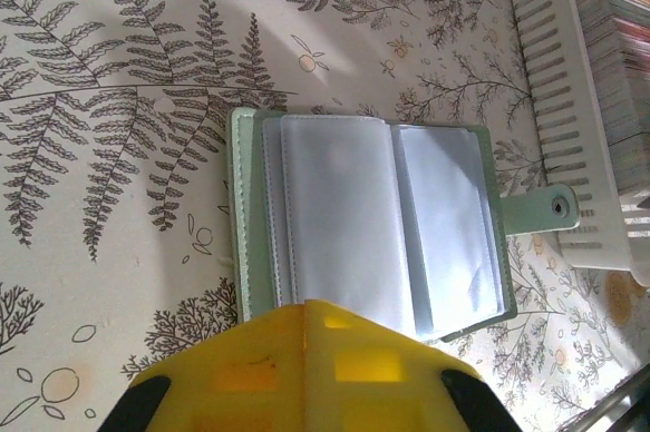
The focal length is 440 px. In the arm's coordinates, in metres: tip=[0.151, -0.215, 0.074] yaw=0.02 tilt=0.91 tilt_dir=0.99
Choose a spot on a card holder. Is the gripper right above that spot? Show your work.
Card holder: at (371, 221)
Spot straight below the gripper: (196, 310)
Error right in the picture ≈ 0.065 m
Error up in the picture ≈ 0.032 m
Picture right, in the arm's axes = (cos(yaw), sin(yaw)) = (cos(0.02), sin(0.02)) = (1.000, 0.020)
Picture up, in the arm's axes = (-sin(yaw), cos(yaw)) = (-0.020, 1.000)
Move = error right × picture right + error up × picture up = 0.065 × (1.000, 0.020) + 0.032 × (-0.020, 1.000) = (0.064, 0.033) m
New position = tip + move = (0.151, -0.215) + (0.064, 0.033) = (0.215, -0.182) m
Distance to move = √(0.064² + 0.033²) = 0.072 m
Lined up (within 0.02 m)? 0.072 ≥ 0.02, so no
